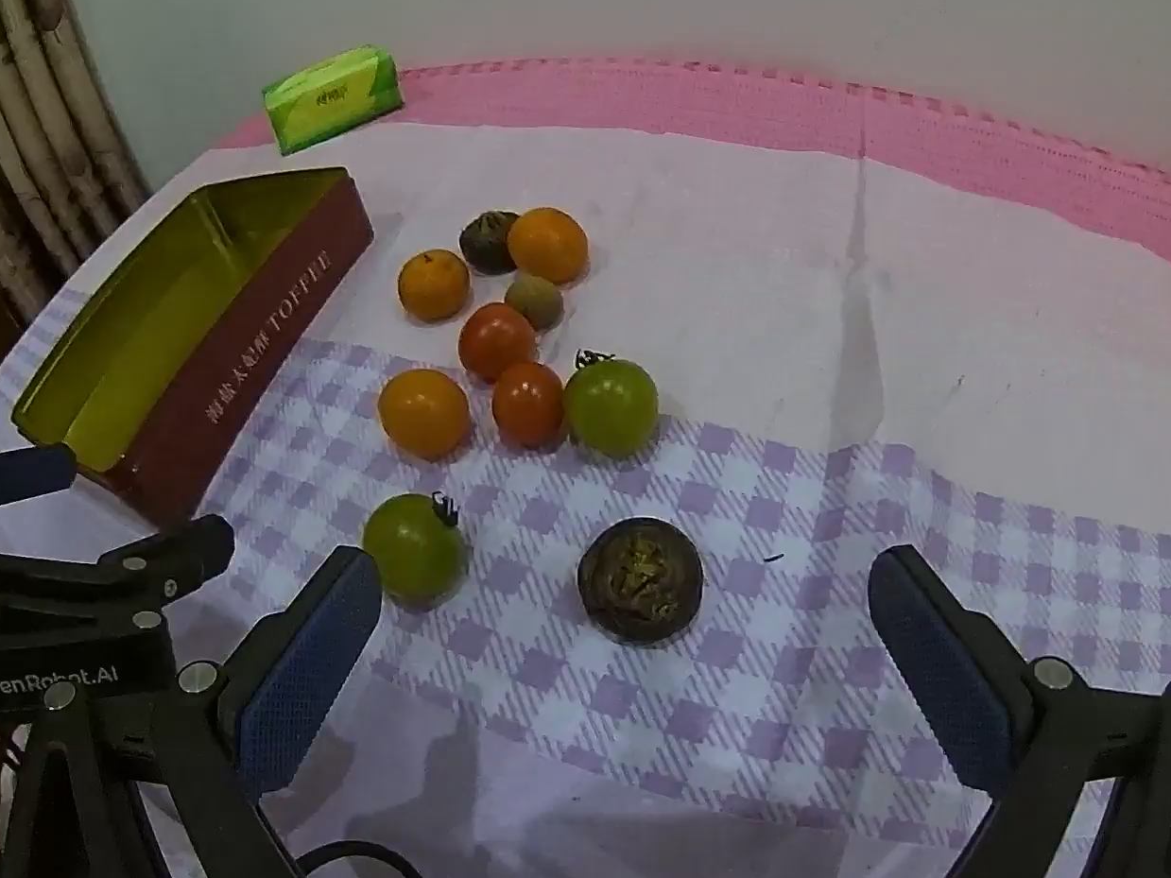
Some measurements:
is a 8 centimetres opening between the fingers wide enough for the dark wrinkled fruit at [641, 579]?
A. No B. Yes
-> B
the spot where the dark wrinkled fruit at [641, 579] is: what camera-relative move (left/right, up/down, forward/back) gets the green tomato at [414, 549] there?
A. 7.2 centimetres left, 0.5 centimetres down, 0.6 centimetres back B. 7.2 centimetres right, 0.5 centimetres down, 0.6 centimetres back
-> B
